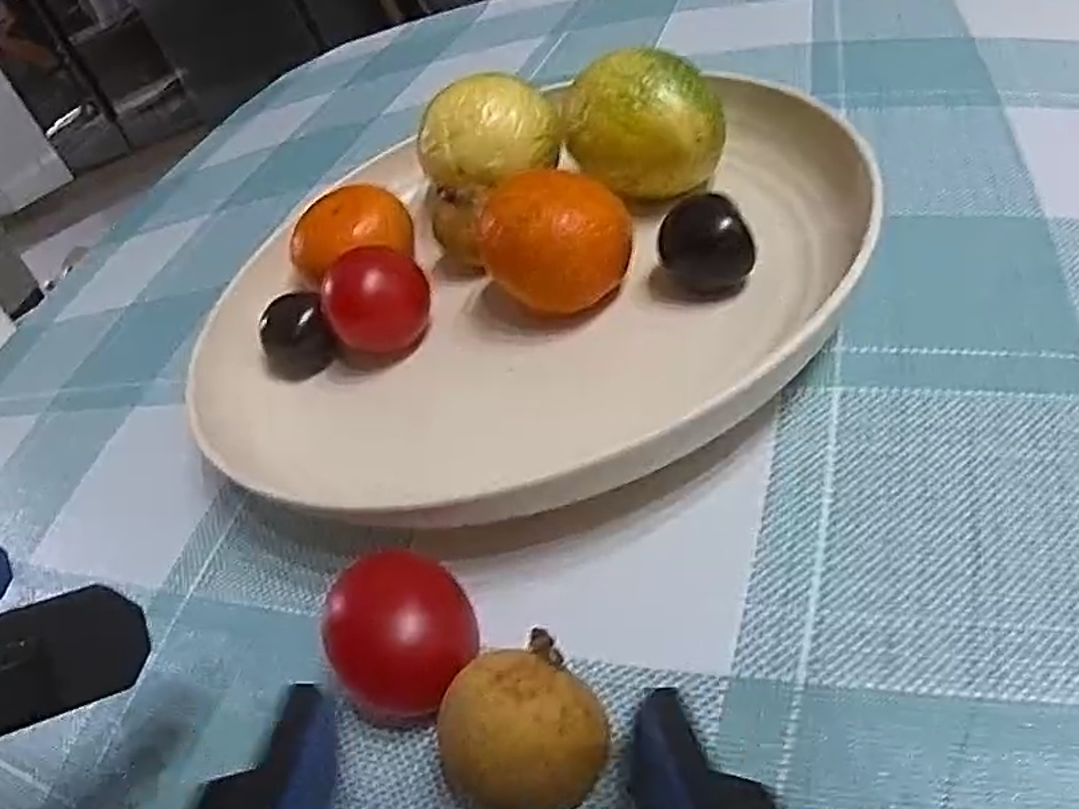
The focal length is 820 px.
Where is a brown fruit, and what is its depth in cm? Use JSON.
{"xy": [526, 735], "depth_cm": 12.2}
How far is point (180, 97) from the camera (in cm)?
247.8
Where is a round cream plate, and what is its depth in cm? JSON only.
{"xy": [511, 411], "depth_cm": 20.4}
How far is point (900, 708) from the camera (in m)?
0.123
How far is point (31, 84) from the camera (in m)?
2.496
